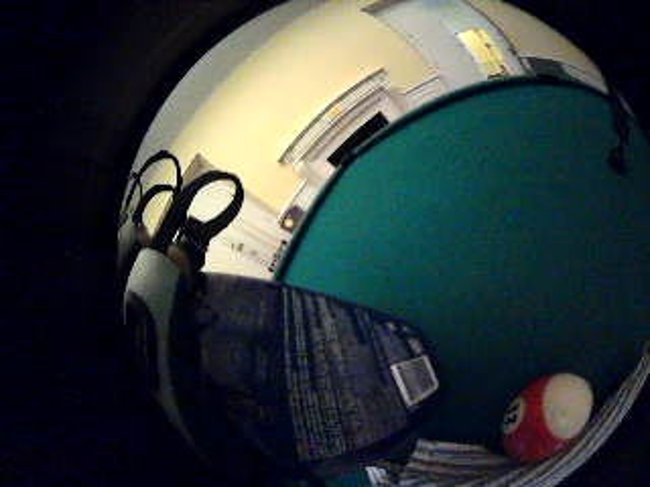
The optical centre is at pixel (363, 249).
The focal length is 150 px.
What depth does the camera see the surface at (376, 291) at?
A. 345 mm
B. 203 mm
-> B. 203 mm
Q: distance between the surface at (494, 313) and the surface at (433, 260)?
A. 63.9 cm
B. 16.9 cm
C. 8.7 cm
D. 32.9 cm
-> C. 8.7 cm
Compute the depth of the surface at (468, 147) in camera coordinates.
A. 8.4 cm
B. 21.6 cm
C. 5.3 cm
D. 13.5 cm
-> B. 21.6 cm
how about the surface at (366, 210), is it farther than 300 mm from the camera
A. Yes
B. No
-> A. Yes
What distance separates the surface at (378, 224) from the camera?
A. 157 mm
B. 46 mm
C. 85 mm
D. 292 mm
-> D. 292 mm
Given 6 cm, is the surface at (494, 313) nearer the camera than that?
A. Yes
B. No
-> B. No
